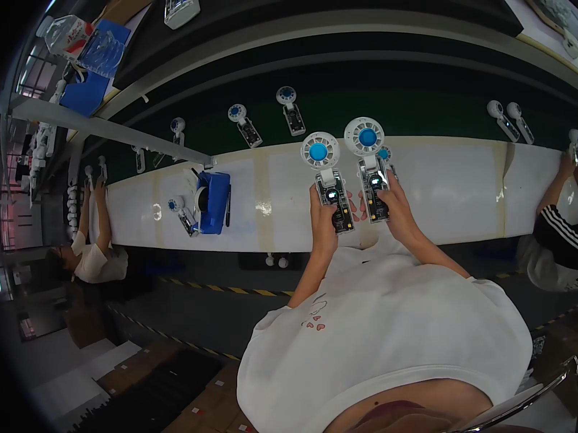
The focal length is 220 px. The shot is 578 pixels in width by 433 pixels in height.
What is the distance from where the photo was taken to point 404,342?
185 mm

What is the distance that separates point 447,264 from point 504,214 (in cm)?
45.0

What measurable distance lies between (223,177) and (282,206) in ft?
0.72

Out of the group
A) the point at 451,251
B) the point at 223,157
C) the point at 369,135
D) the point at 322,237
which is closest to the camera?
the point at 369,135

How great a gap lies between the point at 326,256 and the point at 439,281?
188 millimetres

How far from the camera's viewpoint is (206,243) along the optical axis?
2.515 feet

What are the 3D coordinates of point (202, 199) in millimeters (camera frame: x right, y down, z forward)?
(-270, -50, 652)

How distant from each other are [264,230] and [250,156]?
0.801 feet

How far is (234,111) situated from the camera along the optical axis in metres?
0.66

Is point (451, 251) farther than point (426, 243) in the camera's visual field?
Yes

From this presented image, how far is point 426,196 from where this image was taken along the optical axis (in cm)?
55.5

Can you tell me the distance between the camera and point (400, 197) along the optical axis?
31.9 cm

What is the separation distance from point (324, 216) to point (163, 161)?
0.81m

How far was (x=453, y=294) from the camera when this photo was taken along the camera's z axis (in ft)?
0.68

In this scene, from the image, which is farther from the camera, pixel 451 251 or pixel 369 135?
pixel 451 251

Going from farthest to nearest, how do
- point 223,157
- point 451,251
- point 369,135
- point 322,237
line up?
point 451,251, point 223,157, point 322,237, point 369,135

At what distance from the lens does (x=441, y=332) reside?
172 millimetres

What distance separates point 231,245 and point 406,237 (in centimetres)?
57.1

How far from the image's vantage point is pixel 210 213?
2.252 feet

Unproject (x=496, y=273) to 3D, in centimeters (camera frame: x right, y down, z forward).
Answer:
(139.6, 41.1, 98.6)

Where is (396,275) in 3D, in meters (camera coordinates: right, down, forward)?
(0.167, 0.095, 0.313)

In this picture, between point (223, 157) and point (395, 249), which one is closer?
point (395, 249)

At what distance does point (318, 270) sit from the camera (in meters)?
0.38
